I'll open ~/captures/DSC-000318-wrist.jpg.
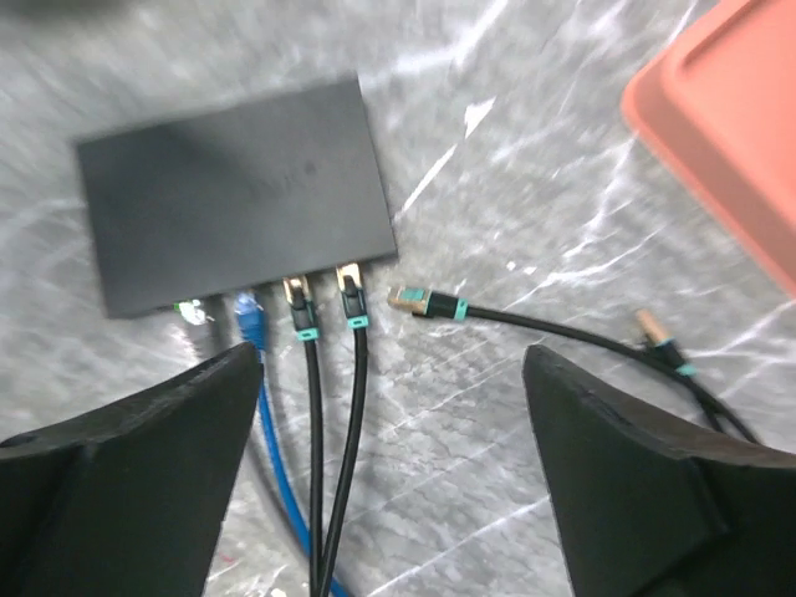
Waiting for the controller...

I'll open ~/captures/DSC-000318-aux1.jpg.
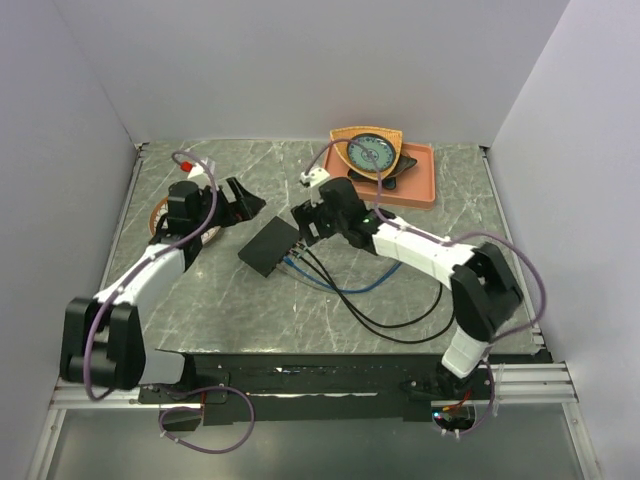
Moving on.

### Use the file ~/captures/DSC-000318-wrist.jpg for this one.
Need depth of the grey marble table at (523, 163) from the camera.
Estimated at 28.4 cm.

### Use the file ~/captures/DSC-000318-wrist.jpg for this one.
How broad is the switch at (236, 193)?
About 9.5 cm, judging by the image.

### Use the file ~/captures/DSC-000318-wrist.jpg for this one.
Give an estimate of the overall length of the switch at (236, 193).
Around 15.6 cm long.

